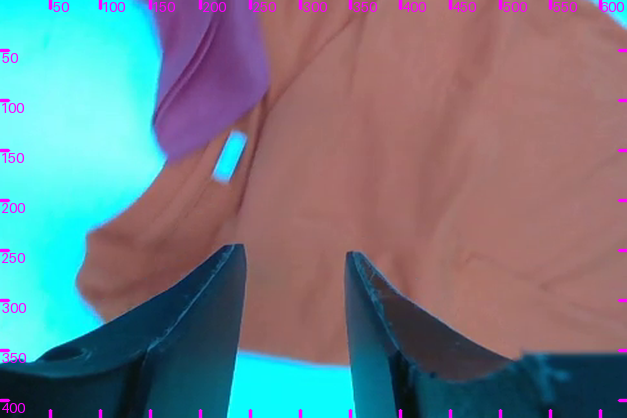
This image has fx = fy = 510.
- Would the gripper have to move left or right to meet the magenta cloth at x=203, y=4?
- For the magenta cloth at x=203, y=4, it's left.
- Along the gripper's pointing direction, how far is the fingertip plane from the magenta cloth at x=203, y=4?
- Close to 15.6 cm.
